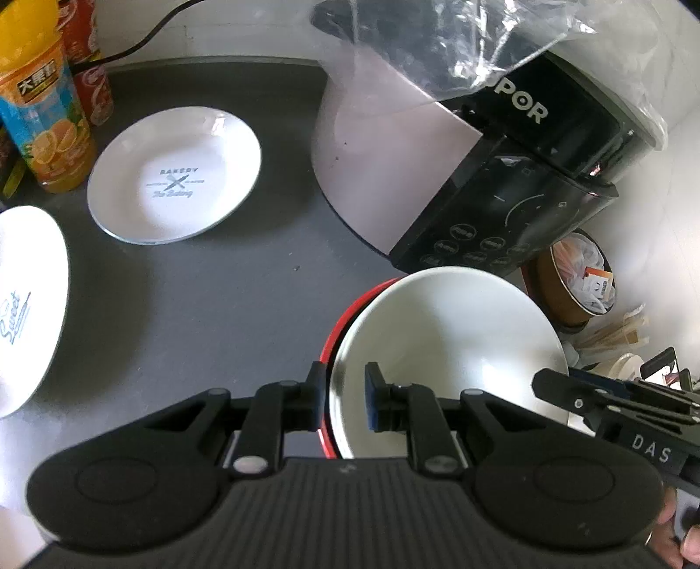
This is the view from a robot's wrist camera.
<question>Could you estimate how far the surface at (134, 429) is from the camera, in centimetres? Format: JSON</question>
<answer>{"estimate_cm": 6.1}</answer>
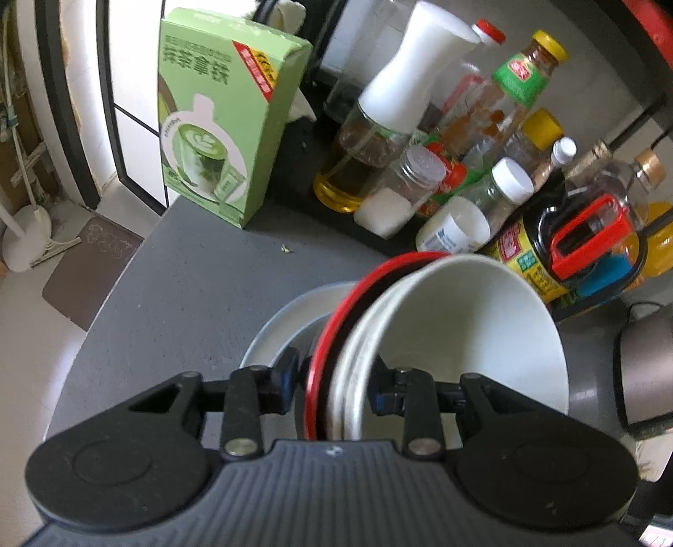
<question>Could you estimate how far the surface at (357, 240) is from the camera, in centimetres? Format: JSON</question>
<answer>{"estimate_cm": 30.7}</answer>
